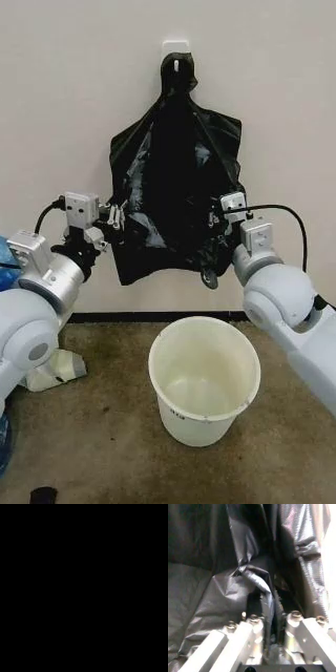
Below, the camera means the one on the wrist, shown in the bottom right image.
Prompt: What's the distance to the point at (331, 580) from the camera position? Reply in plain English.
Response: Approximately 18.5 cm.

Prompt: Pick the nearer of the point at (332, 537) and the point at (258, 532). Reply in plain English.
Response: Should be the point at (258, 532).

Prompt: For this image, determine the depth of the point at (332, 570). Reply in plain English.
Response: Roughly 18.0 cm from the viewpoint.

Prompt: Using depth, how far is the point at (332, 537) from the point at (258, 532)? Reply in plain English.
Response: Looks like 12.3 cm.

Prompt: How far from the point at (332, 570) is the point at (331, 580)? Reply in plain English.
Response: It's about 1.3 cm.

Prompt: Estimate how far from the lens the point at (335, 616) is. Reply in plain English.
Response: It's 20.1 cm away.

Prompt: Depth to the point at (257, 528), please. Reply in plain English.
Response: Looks like 12.1 cm.

